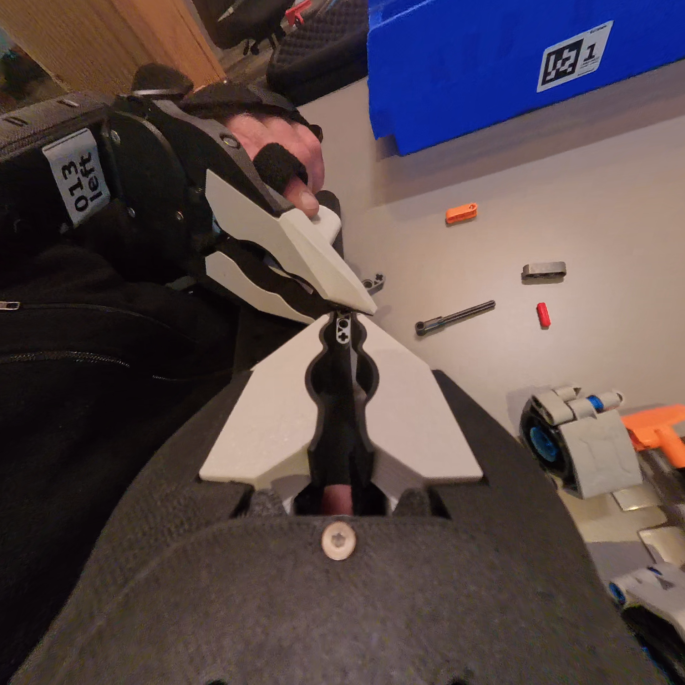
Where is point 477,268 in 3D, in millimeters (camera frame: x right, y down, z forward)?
(99, -55, 212)

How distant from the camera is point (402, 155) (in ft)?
0.952

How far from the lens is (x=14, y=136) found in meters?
0.113

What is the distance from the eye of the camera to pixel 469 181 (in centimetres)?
24.7

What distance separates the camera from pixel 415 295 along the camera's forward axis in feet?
0.729

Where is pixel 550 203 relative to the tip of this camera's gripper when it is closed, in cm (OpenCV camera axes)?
(15.2, -8.7, 5.9)

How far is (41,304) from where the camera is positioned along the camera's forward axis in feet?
0.646

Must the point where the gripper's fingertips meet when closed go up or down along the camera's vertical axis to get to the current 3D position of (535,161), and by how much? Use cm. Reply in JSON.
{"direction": "up", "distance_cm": 13.0}

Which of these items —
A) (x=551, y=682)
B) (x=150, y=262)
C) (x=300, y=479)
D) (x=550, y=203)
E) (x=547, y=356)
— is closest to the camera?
(x=551, y=682)

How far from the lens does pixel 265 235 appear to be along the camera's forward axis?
0.140 meters

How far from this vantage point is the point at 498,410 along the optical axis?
17.1cm

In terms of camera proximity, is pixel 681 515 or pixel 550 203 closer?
pixel 681 515

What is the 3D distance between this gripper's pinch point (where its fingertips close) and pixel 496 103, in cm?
24.7

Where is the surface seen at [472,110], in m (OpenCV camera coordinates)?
(0.112, -0.201, 0.249)

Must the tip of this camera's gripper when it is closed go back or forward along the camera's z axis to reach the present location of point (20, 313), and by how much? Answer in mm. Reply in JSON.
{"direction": "forward", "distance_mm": 34}

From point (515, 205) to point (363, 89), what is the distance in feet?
0.933

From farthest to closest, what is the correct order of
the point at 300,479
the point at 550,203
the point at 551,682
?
the point at 550,203 > the point at 300,479 > the point at 551,682

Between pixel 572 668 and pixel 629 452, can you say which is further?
pixel 629 452

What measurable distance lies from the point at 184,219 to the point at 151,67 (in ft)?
1.442

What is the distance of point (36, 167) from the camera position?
0.119m

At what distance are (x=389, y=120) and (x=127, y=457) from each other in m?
0.340

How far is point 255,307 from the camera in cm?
17.6

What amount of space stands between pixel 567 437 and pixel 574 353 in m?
0.072

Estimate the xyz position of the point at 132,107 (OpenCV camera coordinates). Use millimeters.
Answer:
(-97, -109, 133)

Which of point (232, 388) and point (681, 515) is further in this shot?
point (681, 515)

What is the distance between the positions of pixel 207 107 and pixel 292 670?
0.207m
